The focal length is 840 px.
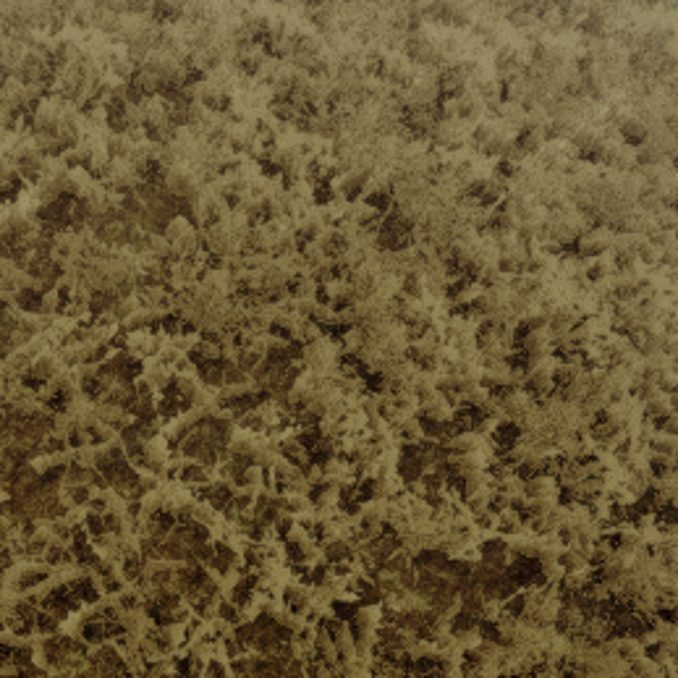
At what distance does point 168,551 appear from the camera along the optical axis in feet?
17.9

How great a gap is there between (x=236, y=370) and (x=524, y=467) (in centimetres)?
223

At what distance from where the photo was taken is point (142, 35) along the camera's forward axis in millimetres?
6553

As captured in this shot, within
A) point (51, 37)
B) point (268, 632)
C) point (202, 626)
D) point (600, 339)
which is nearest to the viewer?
point (202, 626)

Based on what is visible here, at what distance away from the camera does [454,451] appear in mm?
6148

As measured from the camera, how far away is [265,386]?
5.98 metres

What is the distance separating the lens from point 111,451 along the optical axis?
5.57m

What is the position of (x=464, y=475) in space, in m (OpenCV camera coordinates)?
(0.92, 0.95, 6.02)

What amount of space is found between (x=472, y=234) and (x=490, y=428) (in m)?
1.50

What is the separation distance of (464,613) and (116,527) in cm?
231

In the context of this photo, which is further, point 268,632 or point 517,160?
point 517,160

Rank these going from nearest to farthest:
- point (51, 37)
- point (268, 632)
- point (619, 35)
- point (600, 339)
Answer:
1. point (268, 632)
2. point (51, 37)
3. point (600, 339)
4. point (619, 35)

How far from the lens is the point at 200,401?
5668 millimetres

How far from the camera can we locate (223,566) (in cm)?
548

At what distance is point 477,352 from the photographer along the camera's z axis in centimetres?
599

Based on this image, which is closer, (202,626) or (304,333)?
(202,626)

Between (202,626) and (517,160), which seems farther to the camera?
(517,160)

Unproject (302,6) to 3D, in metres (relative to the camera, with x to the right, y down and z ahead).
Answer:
(-0.29, -2.81, 6.91)

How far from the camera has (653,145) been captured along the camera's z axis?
7.60 m

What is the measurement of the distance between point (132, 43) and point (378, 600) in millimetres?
4350

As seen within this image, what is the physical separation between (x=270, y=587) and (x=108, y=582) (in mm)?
919

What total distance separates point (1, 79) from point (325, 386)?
325 centimetres

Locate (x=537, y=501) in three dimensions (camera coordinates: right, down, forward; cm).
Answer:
(144, 114, 597)
